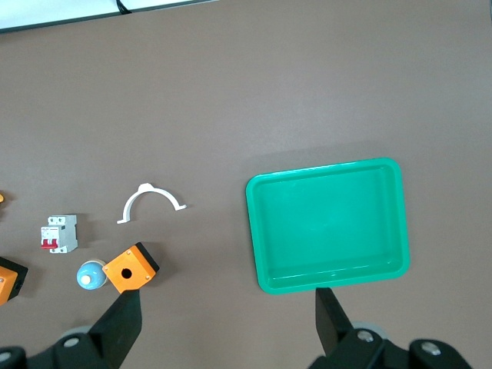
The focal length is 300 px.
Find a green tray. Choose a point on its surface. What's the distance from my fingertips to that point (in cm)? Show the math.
Where the fingertips would meet: pixel (228, 294), depth ~ 16.4 cm
Green tray: pixel (328, 224), depth ~ 65.7 cm
Ahead = object depth - fingertip depth = 65.7 - 16.4 = 49.3 cm
Right of the fingertips ~ 18.9 cm
Down from the fingertips ~ 2.7 cm
Total distance = sqrt(ahead**2 + right**2 + down**2) = sqrt(49.3**2 + 18.9**2 + 2.7**2) = 52.9 cm
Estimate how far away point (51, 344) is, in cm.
67.9
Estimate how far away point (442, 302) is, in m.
0.671
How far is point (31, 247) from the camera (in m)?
0.662
